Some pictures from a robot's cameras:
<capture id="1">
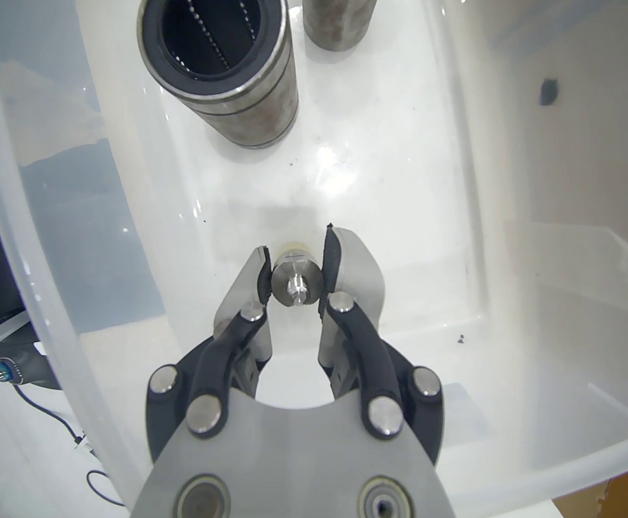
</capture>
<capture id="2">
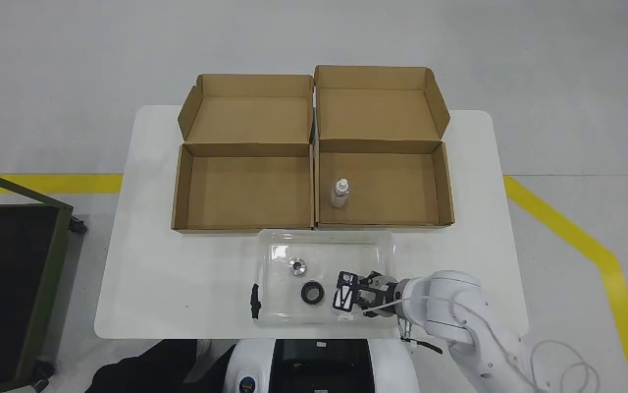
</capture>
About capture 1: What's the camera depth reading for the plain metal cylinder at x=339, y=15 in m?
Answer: Around 0.102 m.
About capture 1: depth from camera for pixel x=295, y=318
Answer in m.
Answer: Estimated at 0.169 m.
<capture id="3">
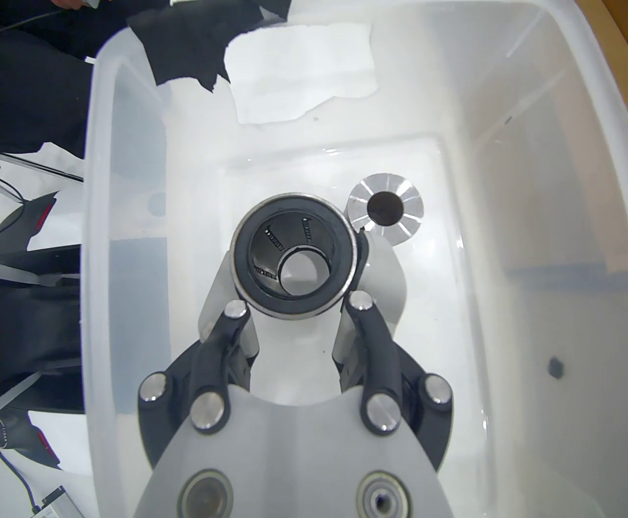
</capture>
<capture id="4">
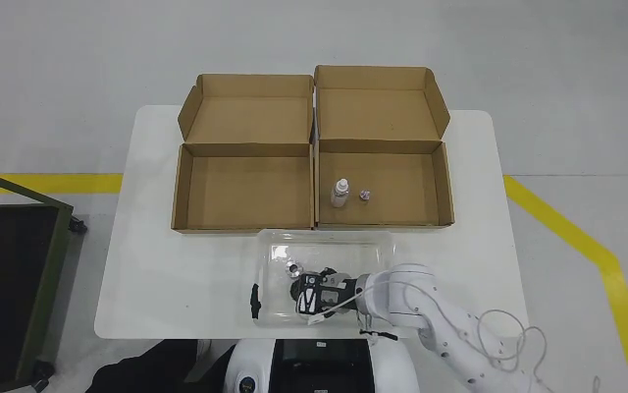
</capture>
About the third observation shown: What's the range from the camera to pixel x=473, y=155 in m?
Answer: Somewhere near 0.148 m.
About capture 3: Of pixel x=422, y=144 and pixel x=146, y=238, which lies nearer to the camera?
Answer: Pixel x=146, y=238.
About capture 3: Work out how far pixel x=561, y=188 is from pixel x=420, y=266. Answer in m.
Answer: Just about 0.085 m.
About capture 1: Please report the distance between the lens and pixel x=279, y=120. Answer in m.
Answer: It's about 0.117 m away.
